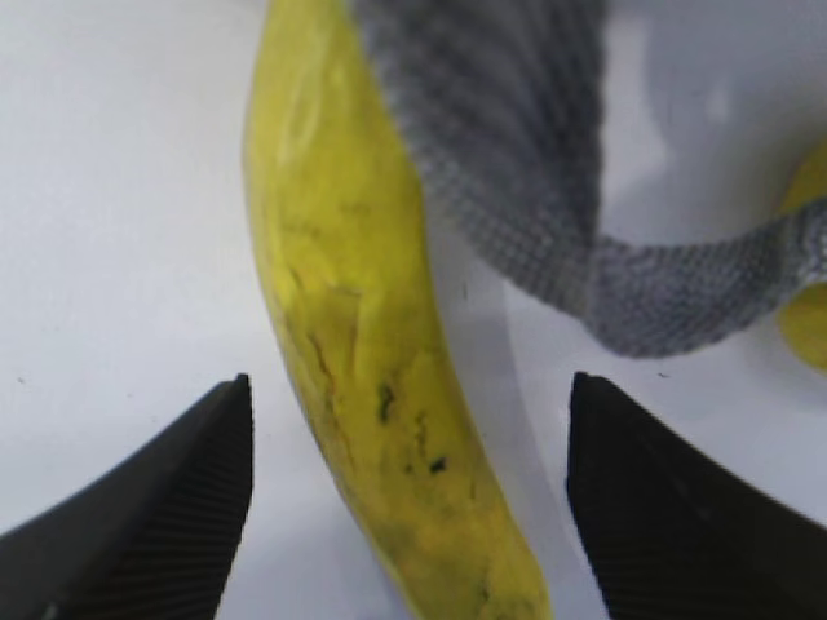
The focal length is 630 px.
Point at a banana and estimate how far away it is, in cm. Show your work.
Location: (337, 220)
Endpoints: (281, 350), (434, 302)
Size in the image = √((434 − 281)² + (350 − 302)²) = 160 px
Actual size ≈ 3.2 cm
Depth = focal length × actual size / size in the image = 630 × 3.2 / 160 = 12.6 cm
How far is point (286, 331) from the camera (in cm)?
12.3
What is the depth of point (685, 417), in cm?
19.0
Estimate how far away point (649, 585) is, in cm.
8.7
